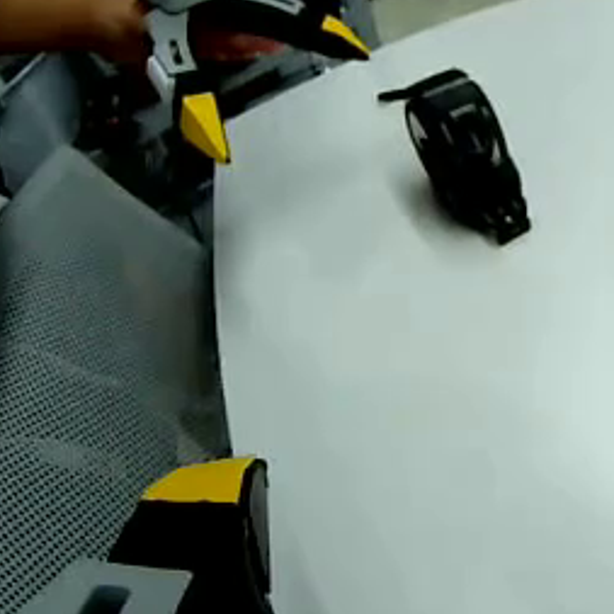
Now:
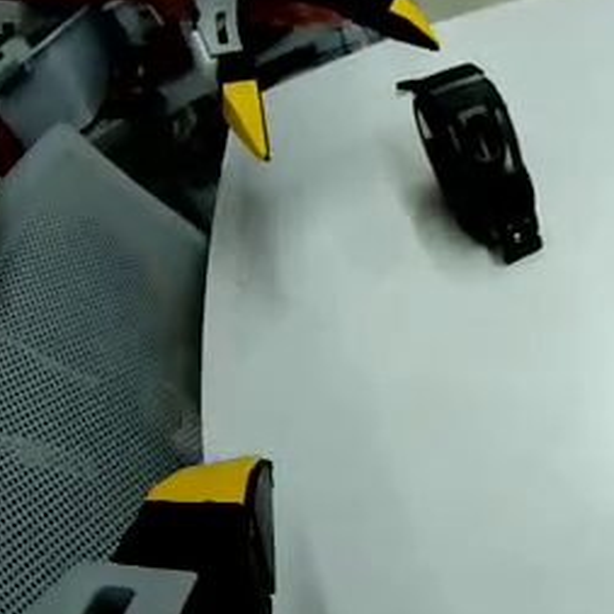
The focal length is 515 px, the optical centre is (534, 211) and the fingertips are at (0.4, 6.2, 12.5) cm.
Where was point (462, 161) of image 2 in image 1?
[456, 153]
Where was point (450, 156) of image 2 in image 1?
[443, 151]
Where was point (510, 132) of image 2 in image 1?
[496, 127]
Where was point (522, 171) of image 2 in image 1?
[508, 161]
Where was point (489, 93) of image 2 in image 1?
[475, 93]
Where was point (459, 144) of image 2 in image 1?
[452, 139]
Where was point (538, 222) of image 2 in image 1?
[526, 205]
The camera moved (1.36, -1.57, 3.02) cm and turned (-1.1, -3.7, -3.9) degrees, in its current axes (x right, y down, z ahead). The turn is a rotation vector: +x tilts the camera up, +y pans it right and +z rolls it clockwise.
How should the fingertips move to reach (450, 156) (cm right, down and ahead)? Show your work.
Same point in image 1: (443, 151)
Lens distortion: small
Without the rotation = (443, 151) rotated by (1.1, 3.7, 3.9) degrees = (481, 137)
Shift in x = 481 − 450 = 31 px
Pixels from centre = 481 − 534 = -53 px
Depth = (focal length × move right − pixels from centre × move ahead) / shift = (515 × 1.36 − (-53) × 3.02) / 31 = (700.4 − (-160.06)) / 31 = 860.46 / 31 = 27.8 cm
Right of the camera = (x − centre x) × depth / focal length = (450 − 534) × 27.8 / 515 = -4.5 cm
Down from the camera = (y − centre y) × depth / focal length = (156 − 211) × 27.8 / 515 = -3.0 cm
Offset = (right, down, depth) − fingertips = (-4.5, -3.0, 27.8) − (0.4, 6.2, 12.5) = (-4.9, -9.2, 15.3) cm
Would the fingertips close on that exact spot? no
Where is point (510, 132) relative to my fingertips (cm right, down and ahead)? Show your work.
Same point in image 1: (496, 127)
Lens distortion: small
Without the rotation = (496, 127) rotated by (1.1, 3.7, 3.9) degrees = (535, 116)
Shift in x = 535 − 510 = 25 px
Pixels from centre = 535 − 534 = 1 px
Depth = (focal length × move right − pixels from centre × move ahead) / shift = (515 × 1.36 − 1 × 3.02) / 25 = (700.4 − 3.02) / 25 = 697.38 / 25 = 27.9 cm
Right of the camera = (x − centre x) × depth / focal length = (510 − 534) × 27.9 / 515 = -1.3 cm
Down from the camera = (y − centre y) × depth / focal length = (132 − 211) × 27.9 / 515 = -4.3 cm
Offset = (right, down, depth) − fingertips = (-1.3, -4.3, 27.9) − (0.4, 6.2, 12.5) = (-1.7, -10.5, 15.4) cm
Would the fingertips close on that exact spot? no
